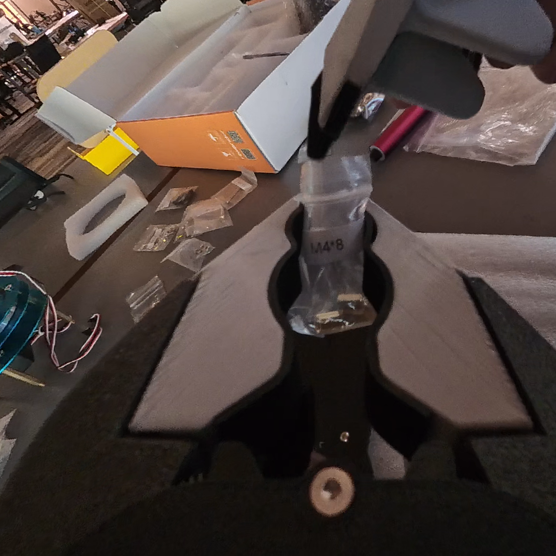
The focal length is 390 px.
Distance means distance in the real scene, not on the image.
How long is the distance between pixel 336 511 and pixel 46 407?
43.9 cm

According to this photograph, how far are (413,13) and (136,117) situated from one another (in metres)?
0.591

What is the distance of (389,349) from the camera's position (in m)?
0.076

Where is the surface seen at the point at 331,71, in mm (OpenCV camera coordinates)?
(16, -59, 104)

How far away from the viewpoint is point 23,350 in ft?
1.485

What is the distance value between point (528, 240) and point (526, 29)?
0.170 meters

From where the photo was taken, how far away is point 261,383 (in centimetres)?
7.3

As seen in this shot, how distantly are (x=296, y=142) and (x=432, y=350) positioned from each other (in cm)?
41.7

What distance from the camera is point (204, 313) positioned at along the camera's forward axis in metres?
0.089

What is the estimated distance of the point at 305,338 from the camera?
0.284m

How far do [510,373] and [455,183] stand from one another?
0.273 metres

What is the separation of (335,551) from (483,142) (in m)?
0.331

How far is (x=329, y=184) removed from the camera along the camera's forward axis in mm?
111

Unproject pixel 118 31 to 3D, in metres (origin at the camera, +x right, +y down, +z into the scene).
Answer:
(-1.926, -3.081, 4.900)

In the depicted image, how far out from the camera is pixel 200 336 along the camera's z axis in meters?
0.084

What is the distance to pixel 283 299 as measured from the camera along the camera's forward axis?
10.0 cm

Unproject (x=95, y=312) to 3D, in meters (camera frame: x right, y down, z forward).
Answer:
(-0.197, 0.034, 0.479)

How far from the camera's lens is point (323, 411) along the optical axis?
0.246 m
